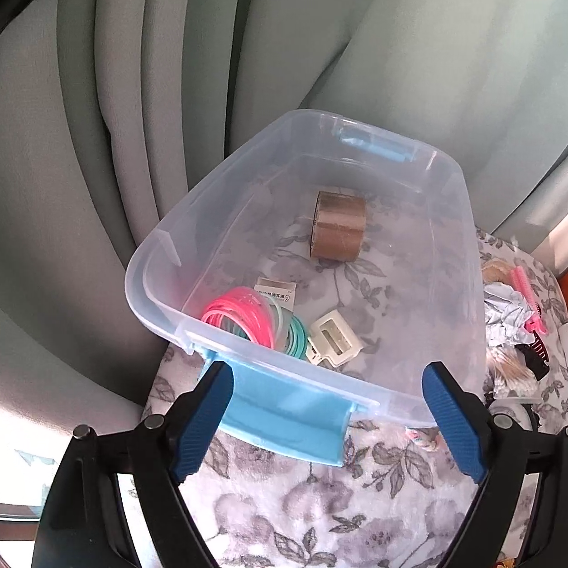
Input: If the robot grabbed at the view's centre and missed the grey floral-print cloth at x=393, y=507, which way should the next attempt move, right or left? Answer in JSON.
Output: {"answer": "right"}
Input: Because of the grey floral-print cloth at x=393, y=507, which side of the frame is the safe lane, left or right? Answer in JSON.
Output: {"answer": "left"}
